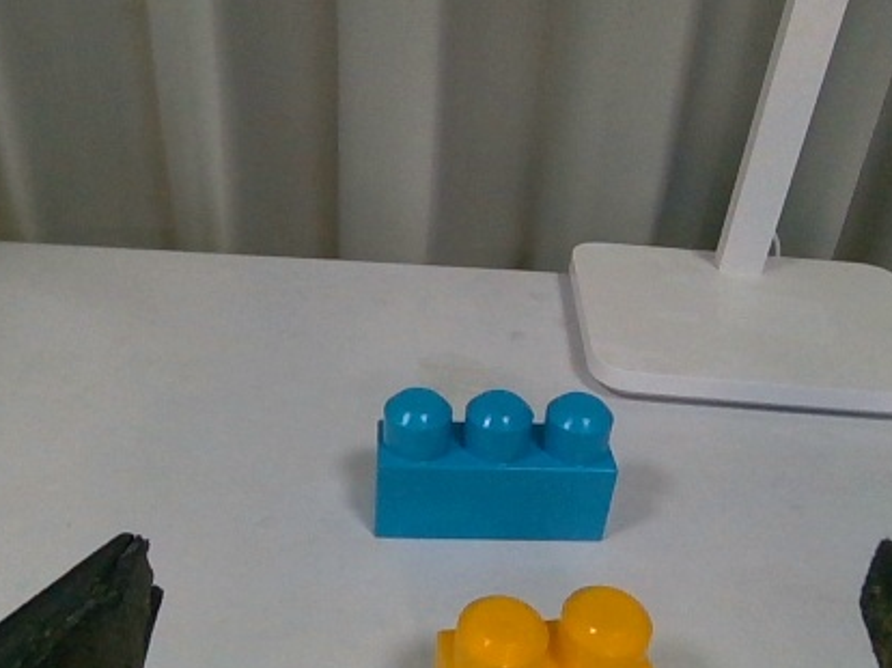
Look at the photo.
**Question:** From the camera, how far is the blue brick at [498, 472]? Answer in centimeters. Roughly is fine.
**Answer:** 34

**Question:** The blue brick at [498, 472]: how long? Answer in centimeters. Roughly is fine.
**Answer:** 9

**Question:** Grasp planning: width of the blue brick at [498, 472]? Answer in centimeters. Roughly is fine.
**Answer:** 6

